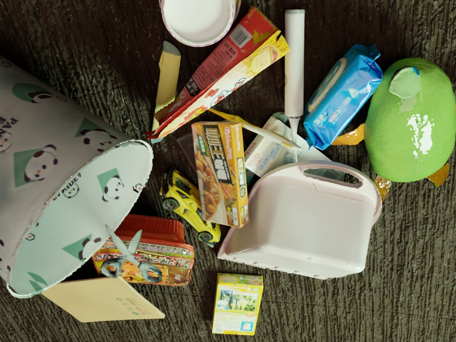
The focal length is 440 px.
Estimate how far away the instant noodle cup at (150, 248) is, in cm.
72.4
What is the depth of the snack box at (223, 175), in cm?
64.3
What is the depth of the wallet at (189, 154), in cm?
69.1
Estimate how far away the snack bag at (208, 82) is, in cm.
56.5
